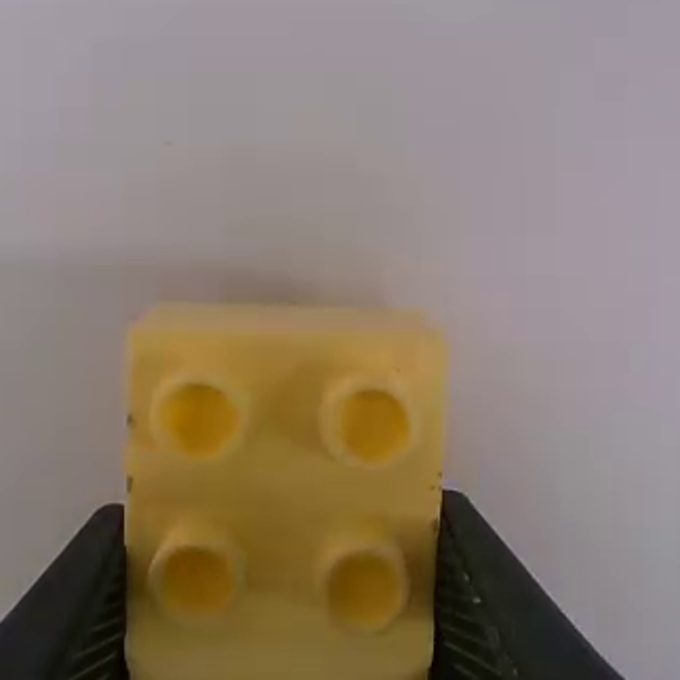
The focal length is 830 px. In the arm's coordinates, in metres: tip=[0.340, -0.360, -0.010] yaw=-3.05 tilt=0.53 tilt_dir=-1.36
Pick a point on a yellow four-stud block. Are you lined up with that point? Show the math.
Yellow four-stud block: at (285, 504)
Spot straight below the gripper: (278, 546)
Offset right in the image ≈ 0.002 m
Offset up in the image ≈ 0.009 m
Image right, in the arm's axes = (cos(yaw), sin(yaw)) = (cos(-3.05), sin(-3.05)) = (-0.996, -0.091)
Image up, in the arm's axes = (-sin(yaw), cos(yaw)) = (0.091, -0.996)
Move = offset right × image right + offset up × image up = 0.002 × (-0.996, -0.091) + 0.009 × (0.091, -0.996) = (-0.001, -0.009) m
Goal = tip + move = (0.340, -0.360) + (-0.001, -0.009) = (0.339, -0.369) m
Distance to move = √((-0.001)² + (-0.009)²) = 0.009 m
Lined up (within 0.02 m)? 0.009 < 0.02, so yes
